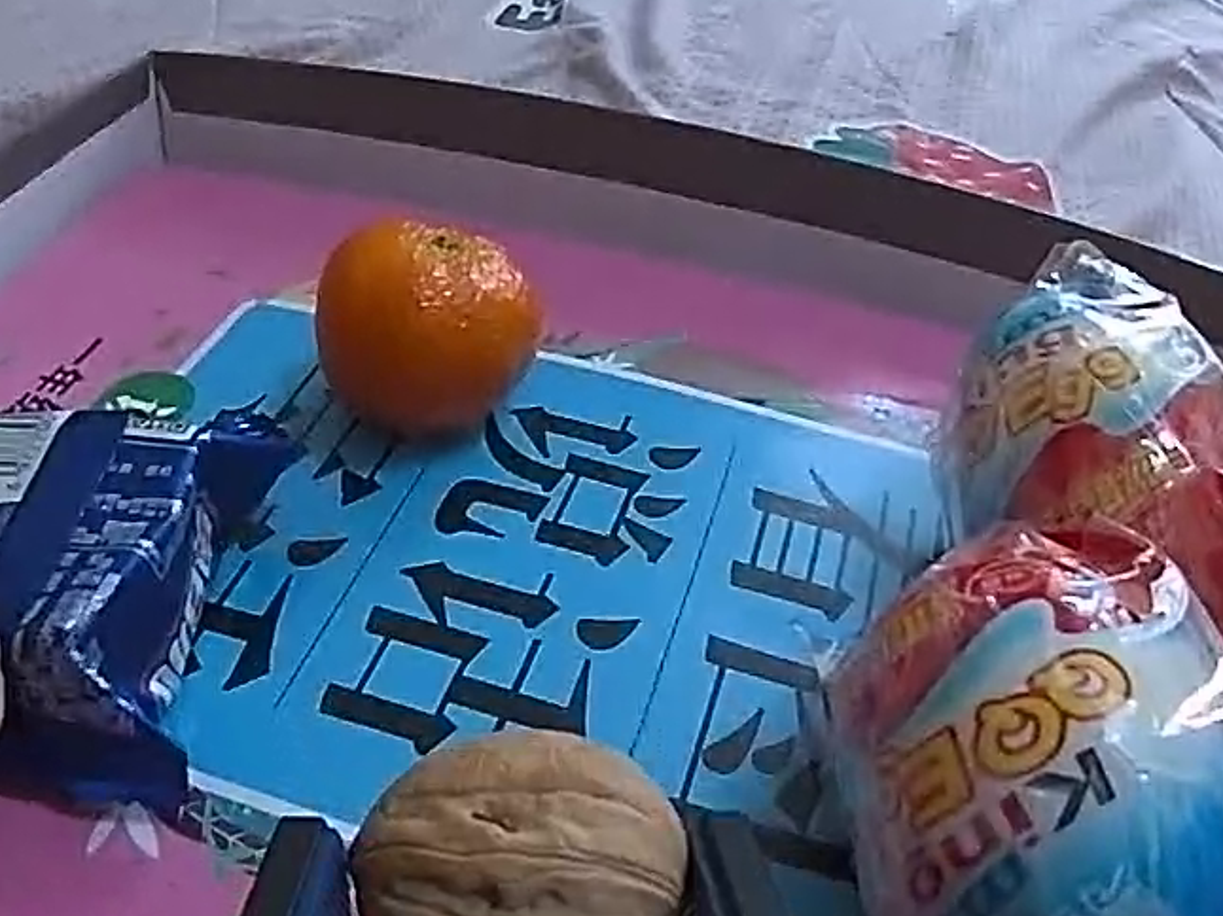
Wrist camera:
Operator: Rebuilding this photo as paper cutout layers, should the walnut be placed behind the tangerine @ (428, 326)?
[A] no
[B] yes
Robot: [A]
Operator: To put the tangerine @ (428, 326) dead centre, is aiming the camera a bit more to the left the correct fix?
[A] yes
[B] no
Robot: [A]
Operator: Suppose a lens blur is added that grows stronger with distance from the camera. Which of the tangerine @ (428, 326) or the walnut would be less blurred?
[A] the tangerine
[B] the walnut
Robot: [B]
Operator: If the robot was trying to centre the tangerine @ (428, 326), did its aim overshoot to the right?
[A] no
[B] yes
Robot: [B]
